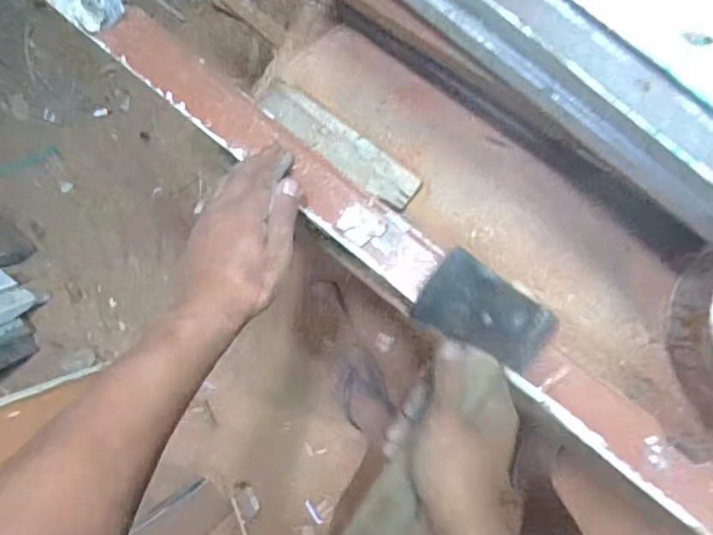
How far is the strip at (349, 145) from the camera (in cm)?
61.3
